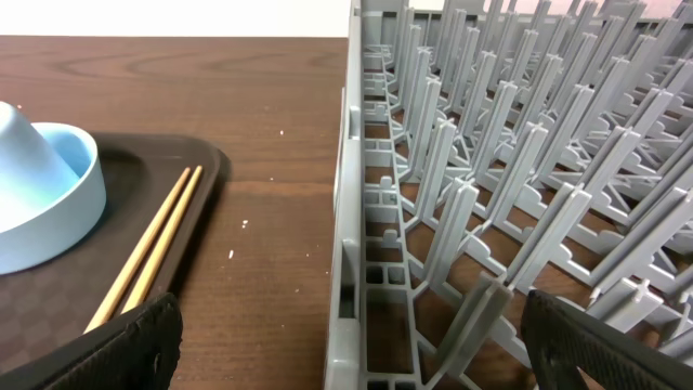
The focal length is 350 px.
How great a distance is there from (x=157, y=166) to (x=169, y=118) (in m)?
0.08

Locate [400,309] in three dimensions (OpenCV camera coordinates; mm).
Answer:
(34, 68, 207)

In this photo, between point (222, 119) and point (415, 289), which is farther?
point (222, 119)

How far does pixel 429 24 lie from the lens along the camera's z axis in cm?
46.1

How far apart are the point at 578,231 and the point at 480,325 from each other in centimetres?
16.0

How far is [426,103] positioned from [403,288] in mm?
132

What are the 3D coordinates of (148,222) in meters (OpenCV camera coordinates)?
(-0.146, 0.022, 0.262)

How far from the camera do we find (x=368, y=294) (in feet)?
0.69

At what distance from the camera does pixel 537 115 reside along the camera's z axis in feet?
1.02

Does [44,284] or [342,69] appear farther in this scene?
[342,69]

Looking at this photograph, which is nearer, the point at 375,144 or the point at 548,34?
the point at 375,144

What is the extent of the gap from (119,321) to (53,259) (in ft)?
0.72

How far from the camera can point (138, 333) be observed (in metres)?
0.08

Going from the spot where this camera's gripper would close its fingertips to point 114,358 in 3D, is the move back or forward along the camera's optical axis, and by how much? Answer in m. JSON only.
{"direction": "back", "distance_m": 0.026}

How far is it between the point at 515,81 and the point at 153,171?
1.149 feet

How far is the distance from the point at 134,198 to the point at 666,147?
1.546ft

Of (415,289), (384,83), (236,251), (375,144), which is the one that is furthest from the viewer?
(384,83)

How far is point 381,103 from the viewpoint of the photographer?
1.218 feet

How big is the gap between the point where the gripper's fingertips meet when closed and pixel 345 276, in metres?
0.04

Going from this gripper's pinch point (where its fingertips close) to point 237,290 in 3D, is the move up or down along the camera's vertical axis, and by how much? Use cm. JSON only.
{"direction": "down", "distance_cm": 2.8}

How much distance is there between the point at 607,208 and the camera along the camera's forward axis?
0.868 feet

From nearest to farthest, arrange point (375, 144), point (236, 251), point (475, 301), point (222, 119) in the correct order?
point (475, 301) → point (236, 251) → point (375, 144) → point (222, 119)

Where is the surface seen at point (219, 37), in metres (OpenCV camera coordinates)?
(-0.189, -0.238, 0.533)

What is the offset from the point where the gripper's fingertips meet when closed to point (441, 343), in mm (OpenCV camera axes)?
(50, 42, 85)

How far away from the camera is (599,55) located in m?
0.39

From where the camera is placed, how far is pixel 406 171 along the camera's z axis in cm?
29.1

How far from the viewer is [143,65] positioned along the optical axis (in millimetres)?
458
